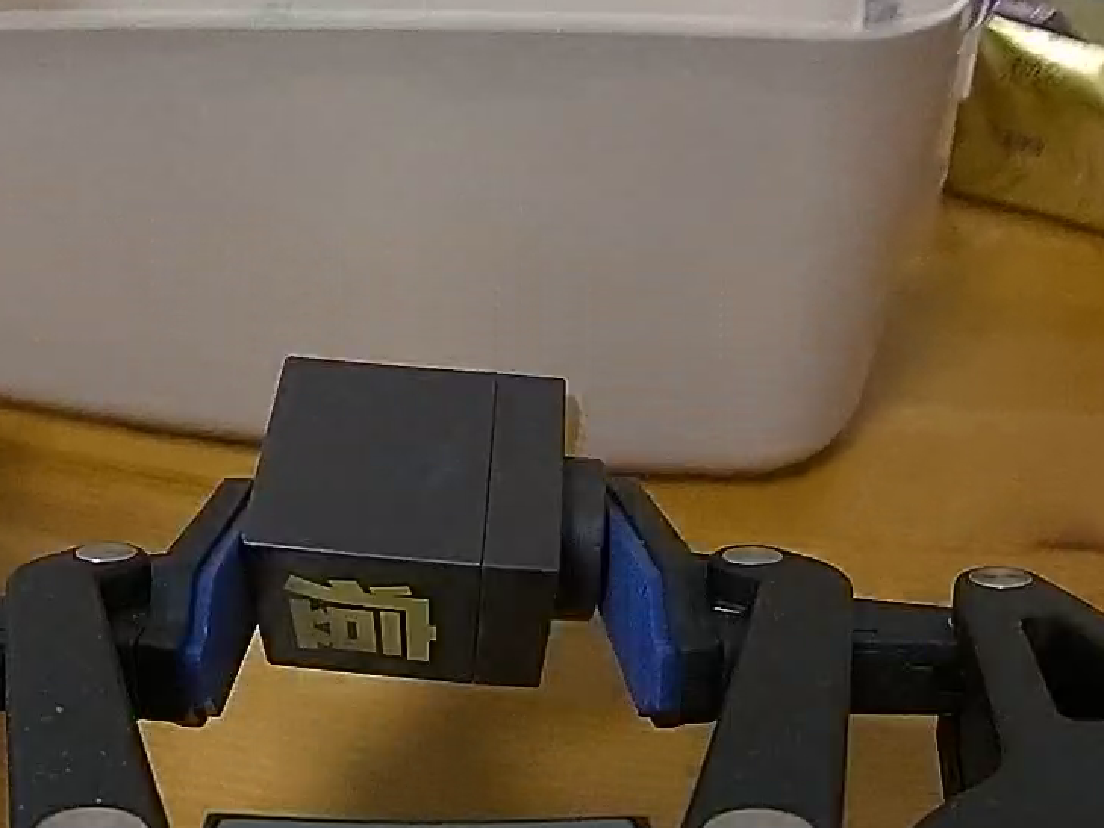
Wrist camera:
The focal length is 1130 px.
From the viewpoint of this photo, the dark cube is 12.3 cm away.
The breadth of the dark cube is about 3.5 cm.
